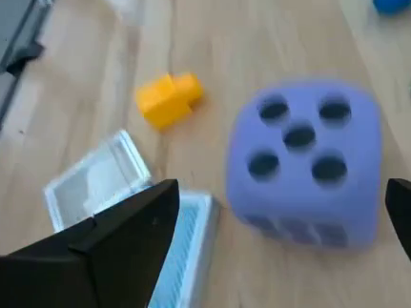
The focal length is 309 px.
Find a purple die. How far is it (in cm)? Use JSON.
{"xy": [303, 162], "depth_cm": 15.0}
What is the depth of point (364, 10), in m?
0.297
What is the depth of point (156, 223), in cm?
8.7
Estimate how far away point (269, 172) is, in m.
0.155
